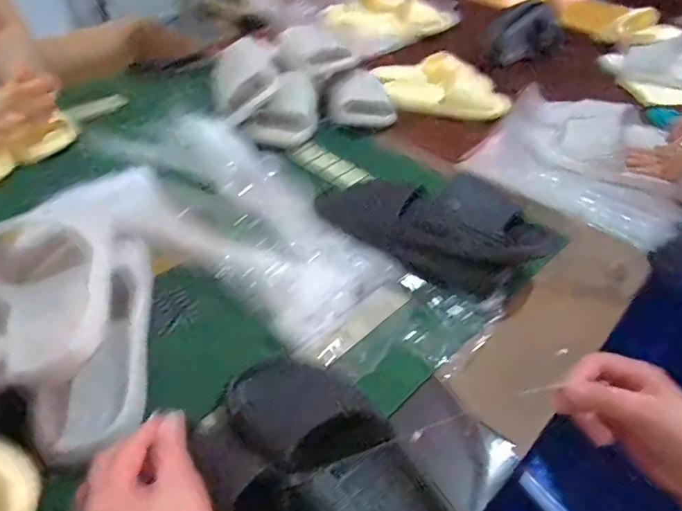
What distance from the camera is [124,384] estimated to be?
1.638ft

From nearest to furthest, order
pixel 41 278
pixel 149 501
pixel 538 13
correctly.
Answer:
pixel 149 501
pixel 41 278
pixel 538 13

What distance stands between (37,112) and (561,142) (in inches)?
33.51

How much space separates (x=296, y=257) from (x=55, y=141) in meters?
0.490

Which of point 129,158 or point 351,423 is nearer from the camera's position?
point 351,423

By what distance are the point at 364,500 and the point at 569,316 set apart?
37.2 cm

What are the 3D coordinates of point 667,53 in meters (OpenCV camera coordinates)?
(0.748, -0.463, 1.114)

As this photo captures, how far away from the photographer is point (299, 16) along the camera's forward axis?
4.672 feet

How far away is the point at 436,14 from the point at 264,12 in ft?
1.629

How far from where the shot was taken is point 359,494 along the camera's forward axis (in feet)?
1.349

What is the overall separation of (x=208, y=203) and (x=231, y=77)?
29.9cm

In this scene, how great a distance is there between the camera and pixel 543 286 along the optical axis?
639 millimetres

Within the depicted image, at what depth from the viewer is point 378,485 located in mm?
418

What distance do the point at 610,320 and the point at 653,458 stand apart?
294 mm

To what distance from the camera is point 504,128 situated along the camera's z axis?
92.5cm

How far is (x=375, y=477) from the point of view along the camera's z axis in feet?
1.383

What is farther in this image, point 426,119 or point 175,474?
point 426,119

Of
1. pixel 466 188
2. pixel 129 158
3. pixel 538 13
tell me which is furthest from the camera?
pixel 538 13

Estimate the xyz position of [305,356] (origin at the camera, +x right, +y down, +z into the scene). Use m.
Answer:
(-0.035, 0.101, 0.512)

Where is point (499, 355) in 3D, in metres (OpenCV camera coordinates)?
(0.207, 0.130, 0.651)

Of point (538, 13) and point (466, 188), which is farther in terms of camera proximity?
point (538, 13)

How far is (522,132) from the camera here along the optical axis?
2.958 ft

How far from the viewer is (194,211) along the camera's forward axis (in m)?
0.690
